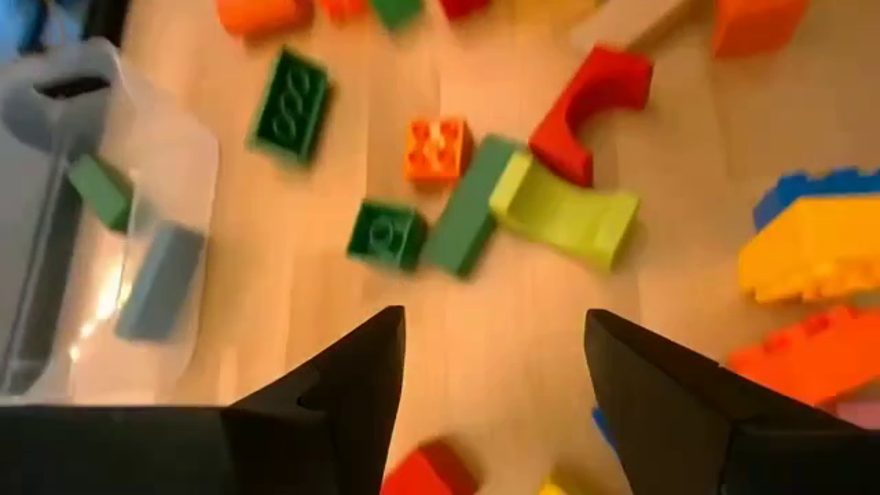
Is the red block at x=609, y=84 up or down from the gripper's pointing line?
Move up.
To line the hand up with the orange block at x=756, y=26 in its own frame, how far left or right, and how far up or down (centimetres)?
It's 13.2 cm right and 8.3 cm up.
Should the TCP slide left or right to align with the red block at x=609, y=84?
The answer is right.
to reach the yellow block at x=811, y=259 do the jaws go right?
yes
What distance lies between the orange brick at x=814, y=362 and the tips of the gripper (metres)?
About 0.127 m from the orange brick at x=814, y=362.
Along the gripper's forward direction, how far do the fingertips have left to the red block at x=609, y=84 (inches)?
5.2 in forward.
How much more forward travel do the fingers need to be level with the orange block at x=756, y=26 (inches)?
Close to 5.0 in.
